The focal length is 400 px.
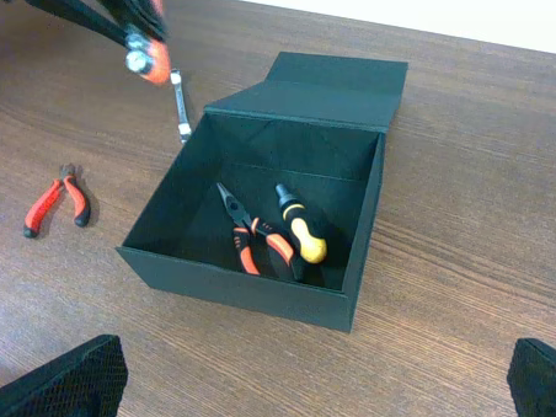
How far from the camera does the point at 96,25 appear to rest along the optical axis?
0.949ft

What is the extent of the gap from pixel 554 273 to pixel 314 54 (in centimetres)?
45.8

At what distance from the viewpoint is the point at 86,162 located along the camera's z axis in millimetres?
546

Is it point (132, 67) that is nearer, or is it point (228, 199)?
point (132, 67)

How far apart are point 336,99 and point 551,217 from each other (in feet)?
0.931

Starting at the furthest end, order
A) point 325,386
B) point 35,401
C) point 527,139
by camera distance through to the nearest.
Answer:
point 527,139
point 325,386
point 35,401

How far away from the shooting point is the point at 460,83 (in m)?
0.543

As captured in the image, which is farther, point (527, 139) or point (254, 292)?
point (527, 139)

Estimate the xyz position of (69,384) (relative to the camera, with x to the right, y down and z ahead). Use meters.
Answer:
(-0.039, 0.033, 0.079)

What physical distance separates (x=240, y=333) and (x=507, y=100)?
45.3 centimetres

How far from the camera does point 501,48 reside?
22.76 inches

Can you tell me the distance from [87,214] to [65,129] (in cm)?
18.2

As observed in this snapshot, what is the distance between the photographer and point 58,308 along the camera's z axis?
418 millimetres

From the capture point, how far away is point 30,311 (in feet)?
1.379

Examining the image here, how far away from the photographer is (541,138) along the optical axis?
46.1 cm

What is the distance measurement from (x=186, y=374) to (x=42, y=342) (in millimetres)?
150

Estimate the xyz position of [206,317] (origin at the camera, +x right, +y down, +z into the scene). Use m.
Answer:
(-0.067, 0.104, 0.387)

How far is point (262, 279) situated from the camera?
1.014ft

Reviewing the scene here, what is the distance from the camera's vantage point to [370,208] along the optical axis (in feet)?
1.224

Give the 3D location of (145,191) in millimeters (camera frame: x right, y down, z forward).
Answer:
(-158, -21, 500)

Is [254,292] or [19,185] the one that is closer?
[254,292]

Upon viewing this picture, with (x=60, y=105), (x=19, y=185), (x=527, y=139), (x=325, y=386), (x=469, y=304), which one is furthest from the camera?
(x=60, y=105)

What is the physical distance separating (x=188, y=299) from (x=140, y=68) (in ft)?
0.709
